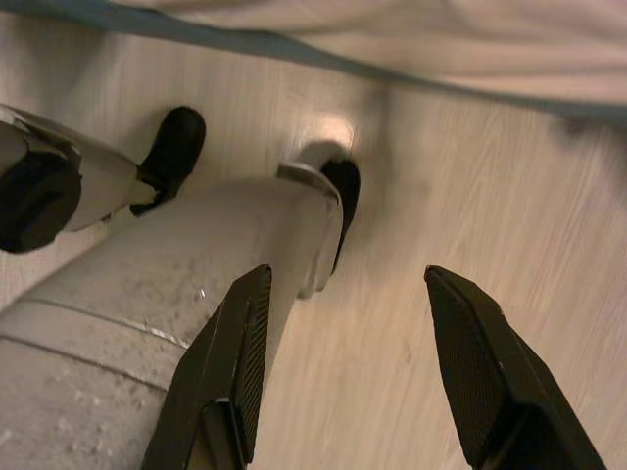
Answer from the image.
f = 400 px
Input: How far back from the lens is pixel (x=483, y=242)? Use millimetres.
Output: 583 millimetres
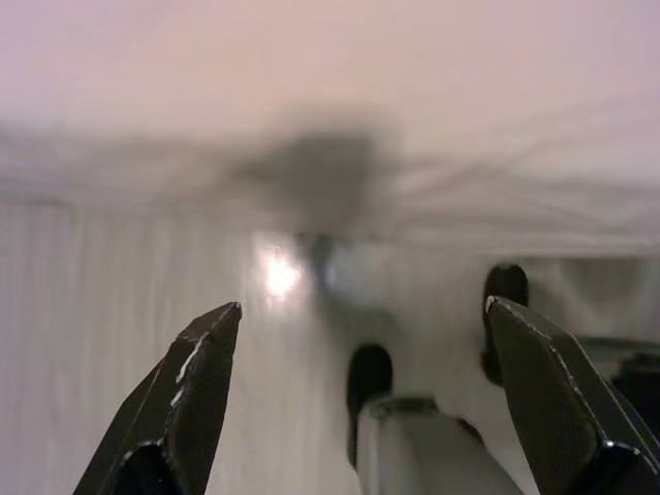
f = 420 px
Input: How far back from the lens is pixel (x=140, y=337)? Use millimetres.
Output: 661 millimetres
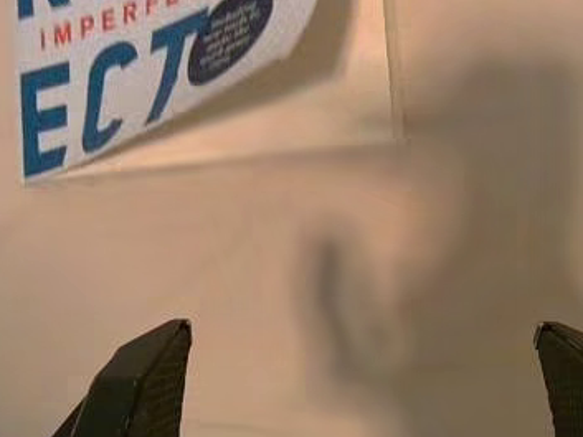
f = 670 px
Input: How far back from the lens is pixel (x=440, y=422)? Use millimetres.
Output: 215 millimetres
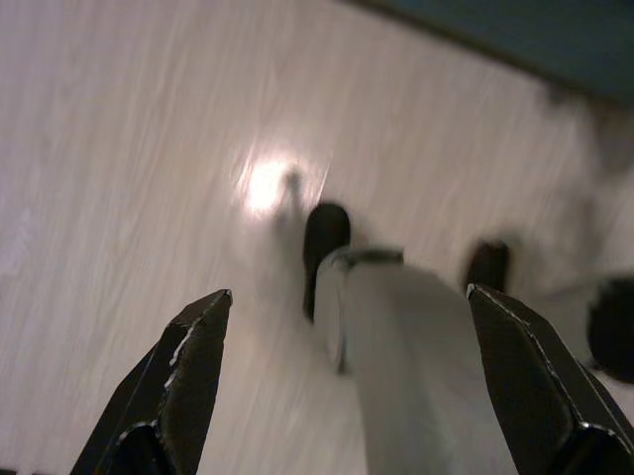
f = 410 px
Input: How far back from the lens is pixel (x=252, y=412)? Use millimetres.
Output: 660 millimetres
